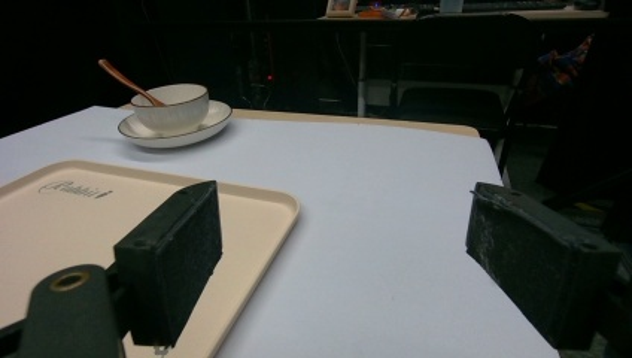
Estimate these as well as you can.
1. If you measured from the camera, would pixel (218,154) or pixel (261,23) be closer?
pixel (218,154)
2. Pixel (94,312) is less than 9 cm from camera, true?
yep
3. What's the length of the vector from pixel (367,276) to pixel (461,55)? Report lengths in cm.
102.7 cm
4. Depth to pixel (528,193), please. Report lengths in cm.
140.3 cm
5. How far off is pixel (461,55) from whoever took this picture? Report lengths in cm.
106.2 cm
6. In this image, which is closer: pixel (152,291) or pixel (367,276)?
pixel (152,291)
